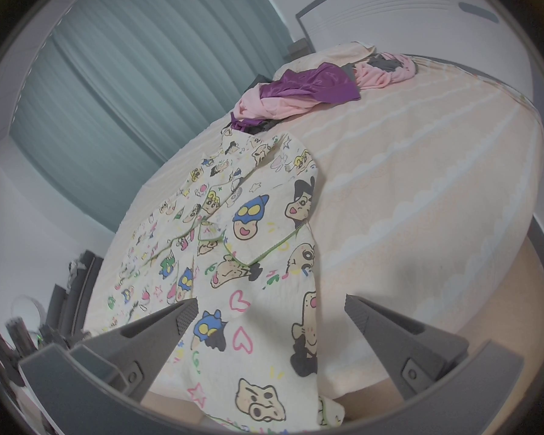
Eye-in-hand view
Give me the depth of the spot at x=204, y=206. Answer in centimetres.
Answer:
27.3 cm.
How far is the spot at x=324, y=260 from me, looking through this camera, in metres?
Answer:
0.132 m.
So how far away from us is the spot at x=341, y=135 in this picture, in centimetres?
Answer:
23.0 cm.
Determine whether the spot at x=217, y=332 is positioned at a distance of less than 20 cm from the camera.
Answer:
Yep.
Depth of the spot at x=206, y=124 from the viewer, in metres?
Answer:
1.318 m.
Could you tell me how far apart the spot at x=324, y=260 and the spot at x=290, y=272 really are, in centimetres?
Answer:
3.6 cm.
